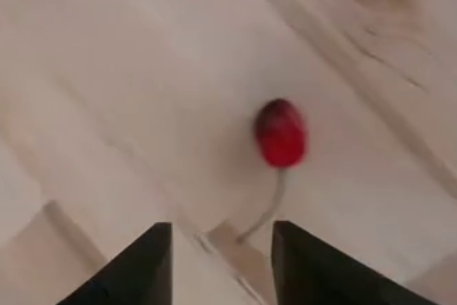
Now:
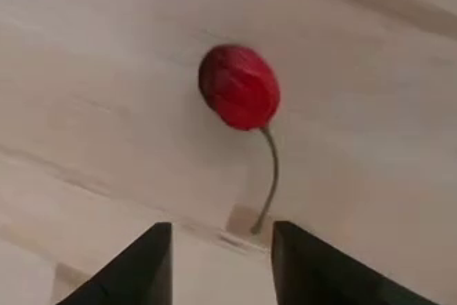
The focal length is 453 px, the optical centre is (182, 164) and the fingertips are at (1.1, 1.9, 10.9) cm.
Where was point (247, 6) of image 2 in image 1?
[313, 84]
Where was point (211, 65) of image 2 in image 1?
[274, 109]
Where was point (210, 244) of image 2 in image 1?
[187, 241]
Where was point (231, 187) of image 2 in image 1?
[228, 202]
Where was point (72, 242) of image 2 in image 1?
[75, 189]
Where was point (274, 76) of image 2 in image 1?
[309, 137]
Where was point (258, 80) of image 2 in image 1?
[300, 135]
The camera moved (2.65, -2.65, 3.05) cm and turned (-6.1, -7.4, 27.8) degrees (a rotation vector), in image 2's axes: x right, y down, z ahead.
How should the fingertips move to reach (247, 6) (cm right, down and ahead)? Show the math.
Match in image 1: (313, 84)
Lens distortion: small
With the camera's turn undone = (313, 84) rotated by (6.1, 7.4, -27.8) degrees = (313, -40)
Parallax in x = 313 − 247 = 66 px
Pixels from centre = 313 − 182 = 131 px
Depth = (focal length × move right − pixels from centre × move ahead) ÷ parallax = (453 × 2.65 − 131 × 3.05) ÷ 66 = (1200.45 − 399.55) ÷ 66 = 800.9 ÷ 66 = 12.1 cm
Right of the camera = (x − centre x) × depth ÷ focal length = (247 − 182) × 12.1 ÷ 453 = 1.7 cm
Down from the camera = (y − centre y) × depth ÷ focal length = (6 − 164) × 12.1 ÷ 453 = -4.2 cm
From the fingertips = (right, down, depth) − fingertips = (1.7, -4.2, 12.1) − (1.1, 1.9, 10.9) = (0.6, -6.1, 1.2) cm
Would the fingertips close on that exact spot? no
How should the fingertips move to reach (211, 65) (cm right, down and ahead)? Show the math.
Match in image 1: (274, 109)
Lens distortion: small
With the camera's turn undone = (274, 109) rotated by (6.1, 7.4, -27.8) degrees = (287, 5)
Parallax in x = 287 − 211 = 76 px
Pixels from centre = 287 − 182 = 105 px
Depth = (focal length × move right − pixels from centre × move ahead) ÷ parallax = (453 × 2.65 − 105 × 3.05) ÷ 76 = (1200.45 − 320.25) ÷ 76 = 880.2 ÷ 76 = 11.6 cm
Right of the camera = (x − centre x) × depth ÷ focal length = (211 − 182) × 11.6 ÷ 453 = 0.7 cm
Down from the camera = (y − centre y) × depth ÷ focal length = (65 − 164) × 11.6 ÷ 453 = -2.5 cm
From the fingertips = (right, down, depth) − fingertips = (0.7, -2.5, 11.6) − (1.1, 1.9, 10.9) = (-0.4, -4.4, 0.7) cm
Would the fingertips close on that exact spot? no
